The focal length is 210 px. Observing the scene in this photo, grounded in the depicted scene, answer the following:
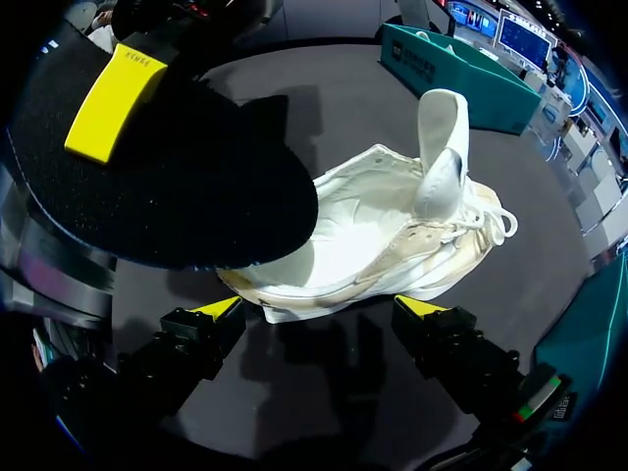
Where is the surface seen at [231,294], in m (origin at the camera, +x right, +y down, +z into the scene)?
(-0.093, 0.073, 0.199)

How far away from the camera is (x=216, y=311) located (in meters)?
0.084

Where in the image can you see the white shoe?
(383,236)

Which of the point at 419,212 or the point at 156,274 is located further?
the point at 156,274

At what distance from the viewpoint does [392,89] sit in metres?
0.375

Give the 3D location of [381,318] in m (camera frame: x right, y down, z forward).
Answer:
(0.060, 0.089, 0.180)

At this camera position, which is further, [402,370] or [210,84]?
[210,84]

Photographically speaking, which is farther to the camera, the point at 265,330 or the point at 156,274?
the point at 156,274

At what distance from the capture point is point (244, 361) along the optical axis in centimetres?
16.6

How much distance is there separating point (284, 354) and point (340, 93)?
0.451 meters

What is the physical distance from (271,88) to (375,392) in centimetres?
57.0

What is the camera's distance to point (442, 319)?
2.70 inches

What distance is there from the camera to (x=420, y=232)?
4.03 inches

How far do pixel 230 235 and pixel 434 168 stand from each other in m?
0.082

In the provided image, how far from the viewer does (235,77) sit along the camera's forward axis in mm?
483

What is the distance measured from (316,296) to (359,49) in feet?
2.736

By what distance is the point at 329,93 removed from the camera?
36.9 centimetres

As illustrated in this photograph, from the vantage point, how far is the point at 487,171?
0.837ft
